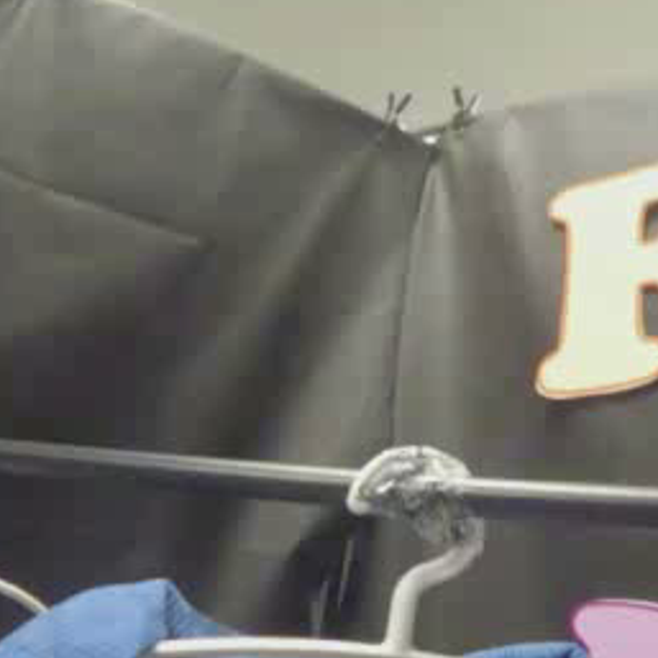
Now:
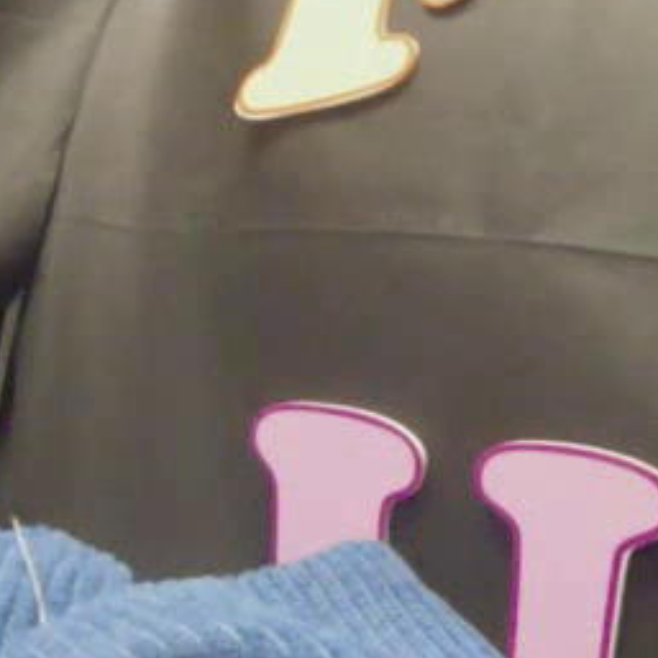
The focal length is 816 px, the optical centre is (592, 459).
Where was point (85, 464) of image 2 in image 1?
[436, 640]
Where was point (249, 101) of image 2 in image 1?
[547, 383]
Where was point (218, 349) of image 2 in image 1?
[542, 562]
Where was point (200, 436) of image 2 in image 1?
[536, 620]
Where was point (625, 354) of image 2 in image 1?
out of view
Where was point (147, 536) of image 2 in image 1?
out of view
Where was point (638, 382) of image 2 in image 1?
out of view
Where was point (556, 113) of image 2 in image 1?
out of view
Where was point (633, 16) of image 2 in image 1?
out of view
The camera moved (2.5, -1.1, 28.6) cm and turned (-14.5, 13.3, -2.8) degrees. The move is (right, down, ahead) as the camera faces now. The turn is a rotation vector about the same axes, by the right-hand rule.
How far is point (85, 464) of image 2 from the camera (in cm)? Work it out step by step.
Match in image 1: (436, 640)
Lens distortion: too large to triangulate
Depth ≈ 58.3 cm
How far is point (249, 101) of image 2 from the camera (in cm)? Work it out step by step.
Match in image 1: (547, 383)
Lens distortion: too large to triangulate
Depth ≈ 56.6 cm
